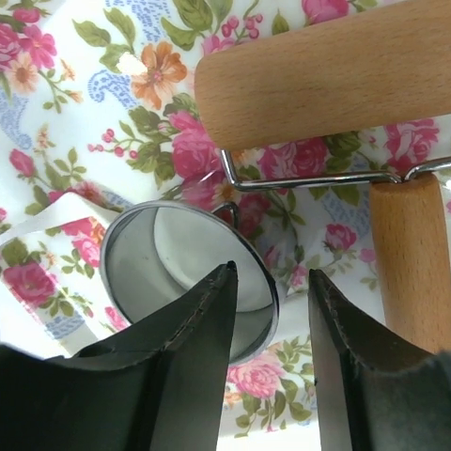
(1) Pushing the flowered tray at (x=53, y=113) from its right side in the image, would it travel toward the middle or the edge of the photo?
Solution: the edge
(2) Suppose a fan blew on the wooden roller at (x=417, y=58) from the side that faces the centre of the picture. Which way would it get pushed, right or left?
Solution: right
